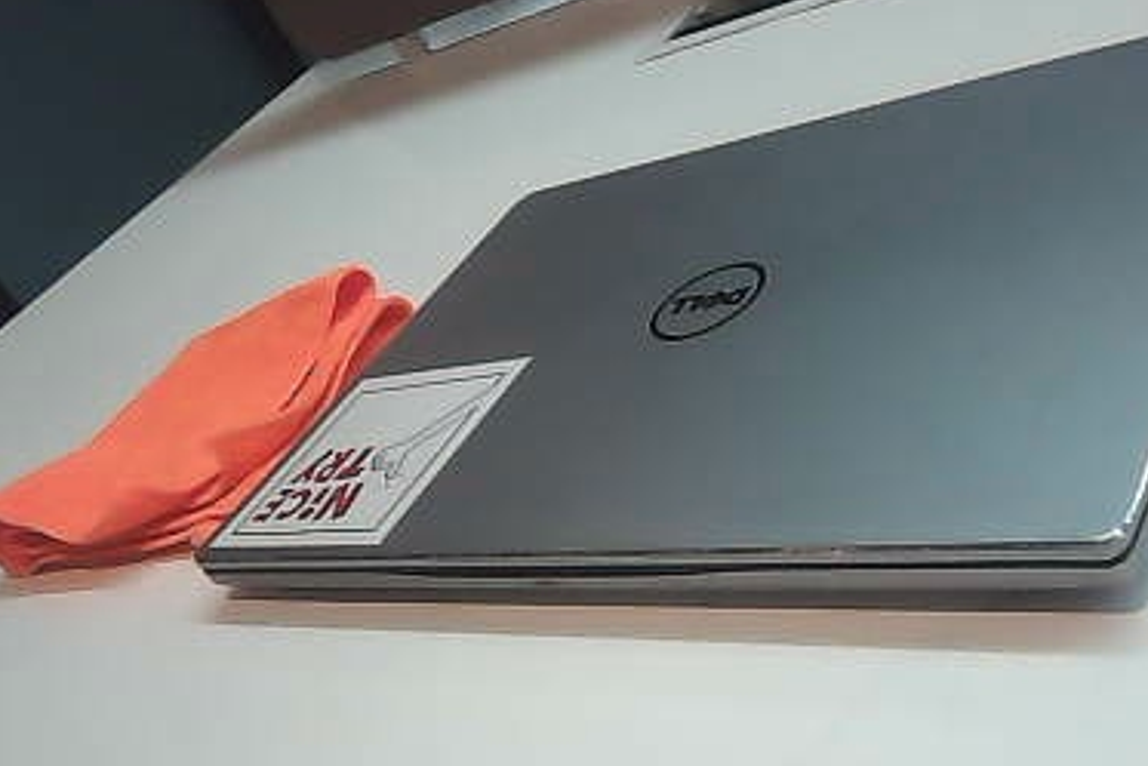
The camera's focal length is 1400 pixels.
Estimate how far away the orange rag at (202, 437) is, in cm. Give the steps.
Actual size ≈ 19.2 cm
Edges: (21, 574), (389, 296)
Size in pixels = √((389 − 21)² + (574 − 296)²) = 461 px
Distance = focal length × actual size ÷ size in pixels = 1400 × 19.2 ÷ 461 = 58.3 cm
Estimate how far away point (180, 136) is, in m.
2.39
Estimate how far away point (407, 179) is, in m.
0.79
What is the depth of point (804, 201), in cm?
45.9
